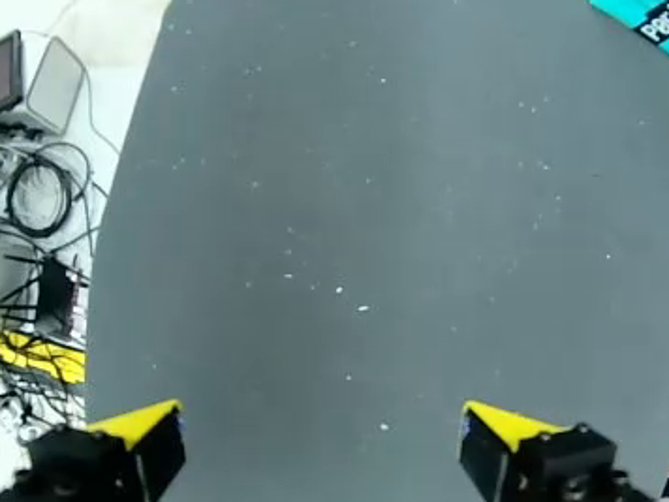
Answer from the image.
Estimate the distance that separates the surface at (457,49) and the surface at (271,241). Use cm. 24.7
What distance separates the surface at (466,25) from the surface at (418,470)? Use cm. 41.3
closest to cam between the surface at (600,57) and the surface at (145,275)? surface at (145,275)
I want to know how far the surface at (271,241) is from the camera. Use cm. 29.2
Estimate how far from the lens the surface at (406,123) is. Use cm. 31.2
